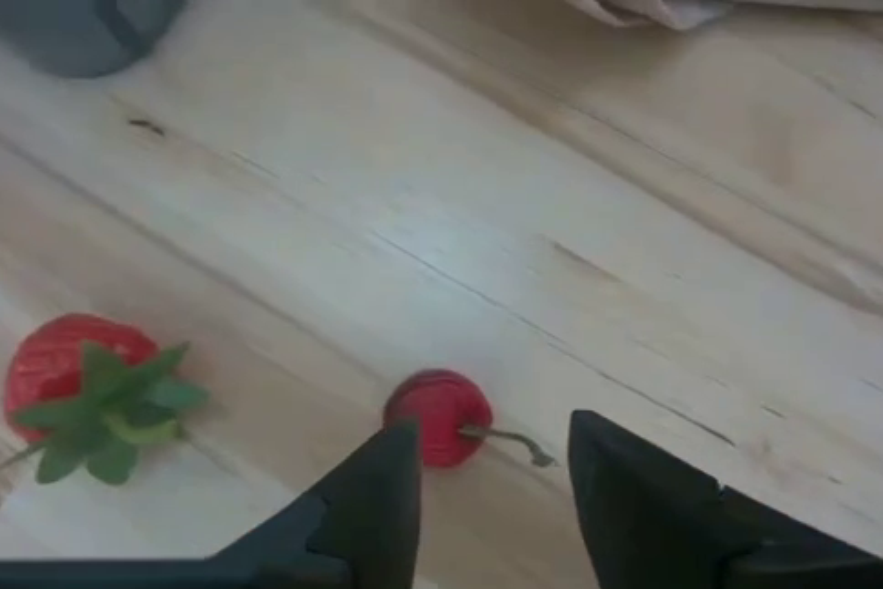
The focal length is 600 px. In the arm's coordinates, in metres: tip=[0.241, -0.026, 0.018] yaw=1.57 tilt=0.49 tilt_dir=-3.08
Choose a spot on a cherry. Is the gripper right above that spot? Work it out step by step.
Cherry: at (433, 418)
Spot straight below the gripper: (490, 428)
Offset right in the image ≈ -0.013 m
Offset up in the image ≈ 0.002 m
Image right, in the arm's axes = (cos(yaw), sin(yaw)) = (cos(1.57), sin(1.57)) = (0.001, 1.000)
Image up, in the arm's axes = (-sin(yaw), cos(yaw)) = (-1.000, 0.001)
Move = offset right × image right + offset up × image up = -0.013 × (0.001, 1.000) + 0.002 × (-1.000, 0.001) = (-0.002, -0.013) m
Target = tip + move = (0.241, -0.026) + (-0.002, -0.013) = (0.239, -0.039) m
Length of the move = √((-0.002)² + (-0.013)²) = 0.013 m
Lined up (within 0.02 m)? 0.013 < 0.02, so yes
